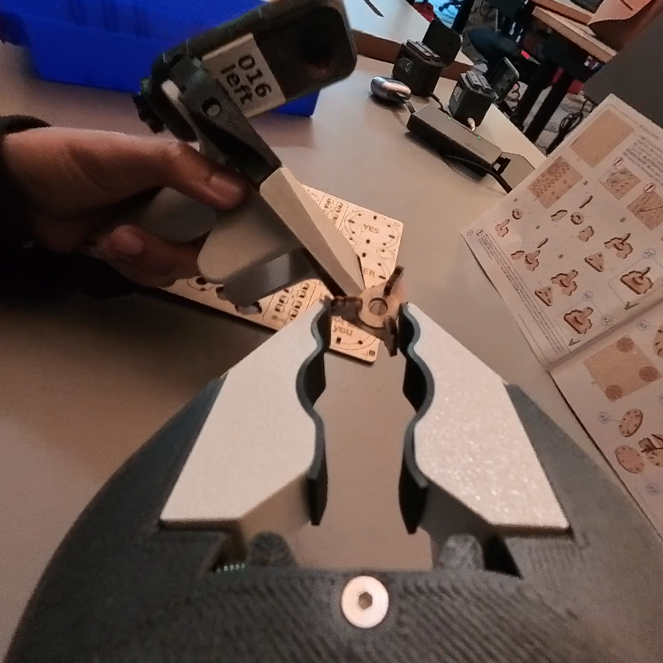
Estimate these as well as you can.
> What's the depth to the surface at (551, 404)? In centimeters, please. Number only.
28.3
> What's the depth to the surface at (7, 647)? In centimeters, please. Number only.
14.8
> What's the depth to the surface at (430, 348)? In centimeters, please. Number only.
10.3
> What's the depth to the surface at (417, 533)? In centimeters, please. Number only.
20.1
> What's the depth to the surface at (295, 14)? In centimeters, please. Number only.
20.1
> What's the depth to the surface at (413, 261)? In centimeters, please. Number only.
35.3
